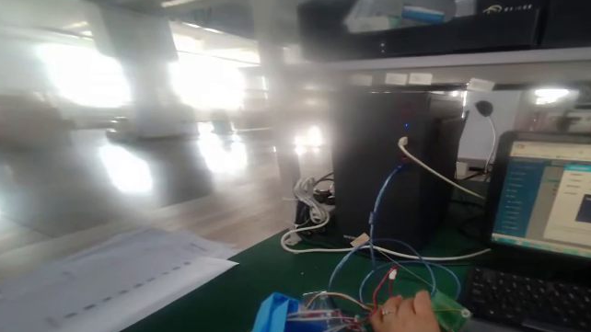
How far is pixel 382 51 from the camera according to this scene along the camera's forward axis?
43.1 cm

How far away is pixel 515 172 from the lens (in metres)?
0.385

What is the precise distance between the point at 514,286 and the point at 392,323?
0.248 metres

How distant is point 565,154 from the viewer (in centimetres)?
33.5

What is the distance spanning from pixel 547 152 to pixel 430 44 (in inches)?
10.38

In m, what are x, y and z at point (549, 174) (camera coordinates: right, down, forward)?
(0.372, 0.012, 0.353)

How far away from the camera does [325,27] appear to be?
46.9 cm

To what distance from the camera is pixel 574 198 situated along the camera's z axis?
1.100 feet

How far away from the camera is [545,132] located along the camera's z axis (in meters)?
0.349

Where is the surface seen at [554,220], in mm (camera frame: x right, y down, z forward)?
(397, 109, 357)

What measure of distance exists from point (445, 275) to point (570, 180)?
28.4 centimetres

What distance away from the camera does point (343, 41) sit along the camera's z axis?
0.463 meters

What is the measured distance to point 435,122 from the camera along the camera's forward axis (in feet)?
1.490

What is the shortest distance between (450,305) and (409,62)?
464 mm

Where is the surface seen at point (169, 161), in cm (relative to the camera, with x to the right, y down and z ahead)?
(-304.5, -7.5, 873.6)

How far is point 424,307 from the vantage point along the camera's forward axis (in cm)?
28.9
